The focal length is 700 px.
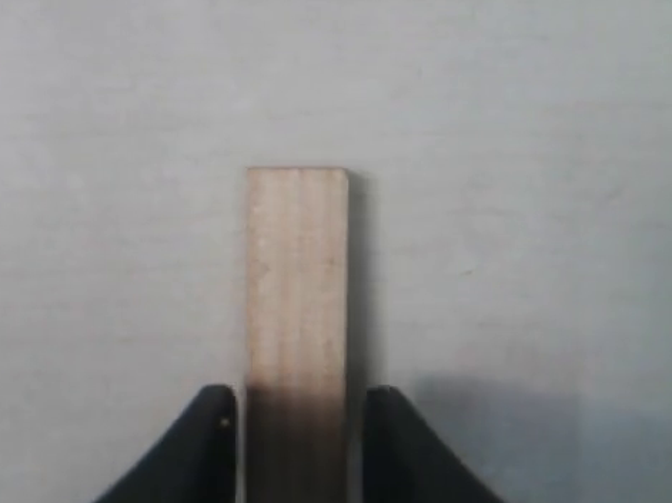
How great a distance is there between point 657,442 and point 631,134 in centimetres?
5.9

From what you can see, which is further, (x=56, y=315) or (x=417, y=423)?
(x=56, y=315)

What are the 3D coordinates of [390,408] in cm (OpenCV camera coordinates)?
(0.8, 2.4, 10.7)

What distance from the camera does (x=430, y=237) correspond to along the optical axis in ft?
0.434

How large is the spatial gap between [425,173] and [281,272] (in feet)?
0.116

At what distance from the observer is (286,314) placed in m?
0.115

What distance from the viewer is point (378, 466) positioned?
103 mm

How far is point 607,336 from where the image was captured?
0.137 metres

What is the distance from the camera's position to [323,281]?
11.5 cm

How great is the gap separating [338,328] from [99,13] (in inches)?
2.76

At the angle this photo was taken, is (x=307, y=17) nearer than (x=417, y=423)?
No

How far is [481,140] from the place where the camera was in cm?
13.2

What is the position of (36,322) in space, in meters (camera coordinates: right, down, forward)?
(-0.056, 0.013, 0.128)

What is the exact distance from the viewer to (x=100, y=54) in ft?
0.408

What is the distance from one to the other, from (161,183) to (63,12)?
3.5cm

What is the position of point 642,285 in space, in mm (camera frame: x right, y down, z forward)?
(57, 6, 137)

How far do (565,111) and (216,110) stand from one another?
2.52 inches

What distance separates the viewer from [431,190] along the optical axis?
132 mm

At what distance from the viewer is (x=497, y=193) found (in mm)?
133

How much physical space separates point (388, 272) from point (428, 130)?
27 mm

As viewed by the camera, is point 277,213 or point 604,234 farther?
point 604,234
